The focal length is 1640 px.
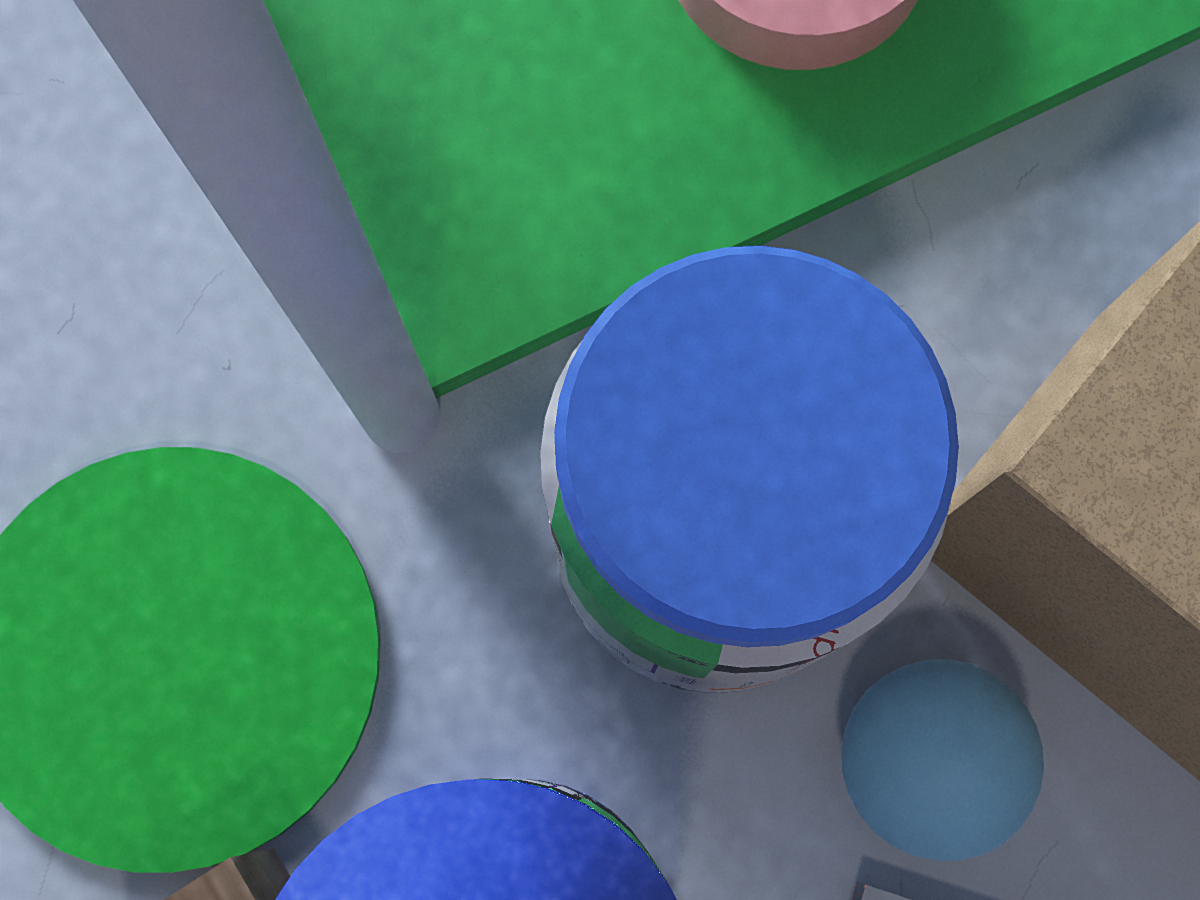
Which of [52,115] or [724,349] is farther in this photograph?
[52,115]

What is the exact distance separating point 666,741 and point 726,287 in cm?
13.5

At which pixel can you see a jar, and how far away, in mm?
[746, 467], 275 mm

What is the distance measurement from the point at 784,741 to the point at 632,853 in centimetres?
14.8

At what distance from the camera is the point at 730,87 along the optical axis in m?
0.40

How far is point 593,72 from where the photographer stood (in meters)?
0.40

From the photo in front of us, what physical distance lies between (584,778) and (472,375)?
97mm

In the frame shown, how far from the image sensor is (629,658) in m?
0.35

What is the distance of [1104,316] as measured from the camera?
14.67 inches

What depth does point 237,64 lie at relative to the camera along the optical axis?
0.18m

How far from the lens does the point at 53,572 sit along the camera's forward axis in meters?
0.38

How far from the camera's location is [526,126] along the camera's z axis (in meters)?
0.40

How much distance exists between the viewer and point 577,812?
23.5 cm

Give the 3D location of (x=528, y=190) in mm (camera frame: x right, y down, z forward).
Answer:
(-17, -62, 392)

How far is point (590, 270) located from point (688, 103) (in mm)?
48

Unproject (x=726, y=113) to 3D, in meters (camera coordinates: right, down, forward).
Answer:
(0.030, -0.081, 0.396)

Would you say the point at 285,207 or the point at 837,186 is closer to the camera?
the point at 285,207
